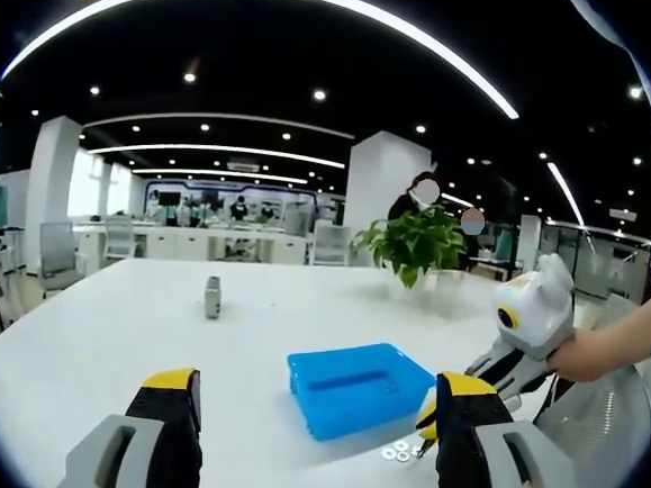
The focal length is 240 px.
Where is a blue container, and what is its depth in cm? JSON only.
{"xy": [349, 390], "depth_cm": 29.8}
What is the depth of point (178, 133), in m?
3.571
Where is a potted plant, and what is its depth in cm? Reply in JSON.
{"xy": [414, 244], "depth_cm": 65.5}
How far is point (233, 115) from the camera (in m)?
3.097
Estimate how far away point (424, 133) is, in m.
3.026
